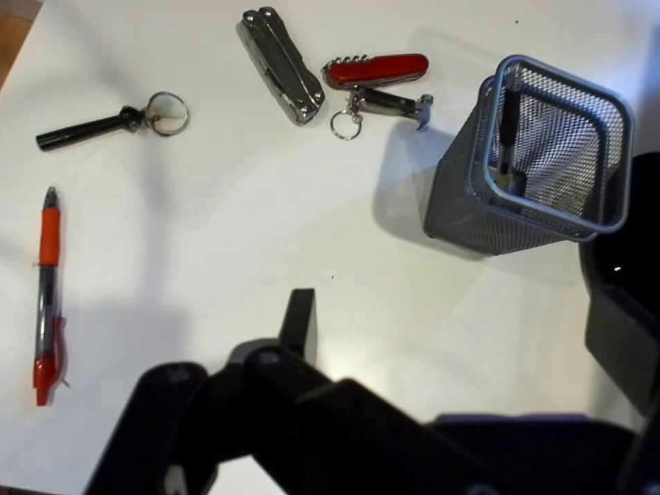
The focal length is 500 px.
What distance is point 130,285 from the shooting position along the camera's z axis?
358mm

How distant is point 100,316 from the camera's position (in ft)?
1.147

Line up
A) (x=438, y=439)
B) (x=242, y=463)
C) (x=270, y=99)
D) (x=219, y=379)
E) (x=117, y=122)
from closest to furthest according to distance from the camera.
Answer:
(x=438, y=439)
(x=219, y=379)
(x=242, y=463)
(x=117, y=122)
(x=270, y=99)

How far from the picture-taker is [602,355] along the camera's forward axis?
147 mm

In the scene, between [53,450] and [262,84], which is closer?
[53,450]

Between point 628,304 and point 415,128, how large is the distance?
12.82 inches

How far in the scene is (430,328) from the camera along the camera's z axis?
15.67 inches

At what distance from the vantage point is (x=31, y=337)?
1.107 feet

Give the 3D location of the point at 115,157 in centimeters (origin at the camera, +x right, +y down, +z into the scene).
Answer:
(-15.6, -6.5, 37.8)

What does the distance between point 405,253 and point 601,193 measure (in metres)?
0.152

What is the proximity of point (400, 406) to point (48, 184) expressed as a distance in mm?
299

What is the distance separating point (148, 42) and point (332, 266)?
225mm

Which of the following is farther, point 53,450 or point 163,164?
point 163,164

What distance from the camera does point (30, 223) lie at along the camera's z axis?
35.5 cm

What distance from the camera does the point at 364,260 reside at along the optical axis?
40.0cm

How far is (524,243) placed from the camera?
0.376m

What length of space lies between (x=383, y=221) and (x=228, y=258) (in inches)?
5.00

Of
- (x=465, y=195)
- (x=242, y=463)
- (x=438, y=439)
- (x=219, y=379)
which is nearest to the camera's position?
(x=438, y=439)

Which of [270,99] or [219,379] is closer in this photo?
[219,379]

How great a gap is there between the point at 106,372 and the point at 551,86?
1.128 feet

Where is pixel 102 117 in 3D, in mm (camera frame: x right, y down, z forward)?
(-167, -96, 382)

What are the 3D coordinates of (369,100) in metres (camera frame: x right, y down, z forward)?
(0.033, -0.123, 0.420)

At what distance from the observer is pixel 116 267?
359mm
